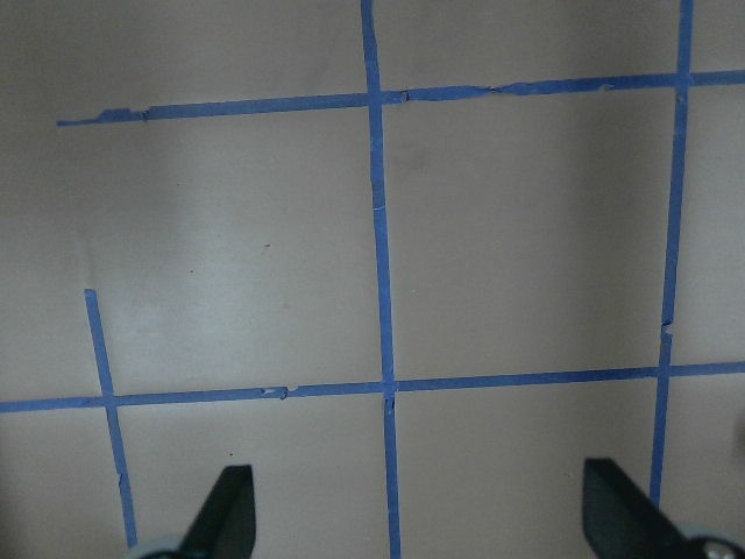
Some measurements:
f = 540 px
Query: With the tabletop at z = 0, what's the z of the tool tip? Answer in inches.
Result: 11.7 inches
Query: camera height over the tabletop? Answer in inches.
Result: 17.4 inches
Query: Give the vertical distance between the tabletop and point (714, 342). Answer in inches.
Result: 0.0 inches
